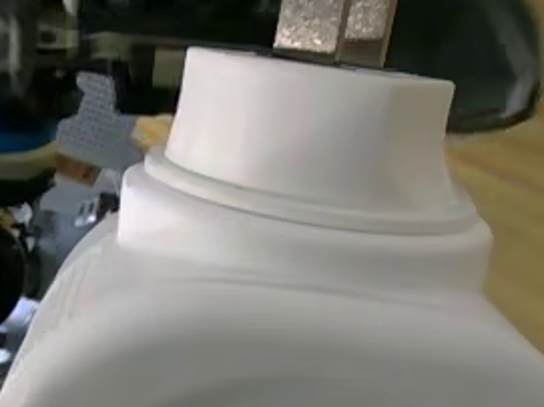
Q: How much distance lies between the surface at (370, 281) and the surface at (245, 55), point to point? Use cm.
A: Somewhere around 2.3 cm.
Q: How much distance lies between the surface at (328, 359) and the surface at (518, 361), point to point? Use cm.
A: Somewhere around 1.7 cm.
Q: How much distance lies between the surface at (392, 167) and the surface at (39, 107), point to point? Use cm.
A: Somewhere around 25.4 cm.
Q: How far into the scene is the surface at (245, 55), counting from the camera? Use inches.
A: The surface at (245, 55) sits about 2.8 in away.
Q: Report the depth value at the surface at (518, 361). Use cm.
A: Roughly 6.9 cm from the viewpoint.
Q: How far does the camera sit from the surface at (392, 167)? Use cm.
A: Estimated at 7.0 cm.
